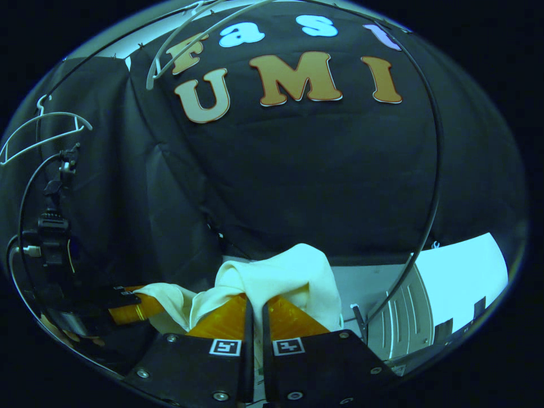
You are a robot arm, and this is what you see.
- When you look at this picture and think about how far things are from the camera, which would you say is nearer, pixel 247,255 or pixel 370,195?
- Pixel 370,195.
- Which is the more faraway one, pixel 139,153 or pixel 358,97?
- Pixel 139,153.
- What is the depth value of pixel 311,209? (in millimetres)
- Around 865 mm.
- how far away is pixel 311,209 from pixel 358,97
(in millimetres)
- Around 656 mm.
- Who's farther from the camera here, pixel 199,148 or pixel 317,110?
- Pixel 199,148.
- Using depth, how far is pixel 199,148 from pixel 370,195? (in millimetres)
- Around 878 mm.
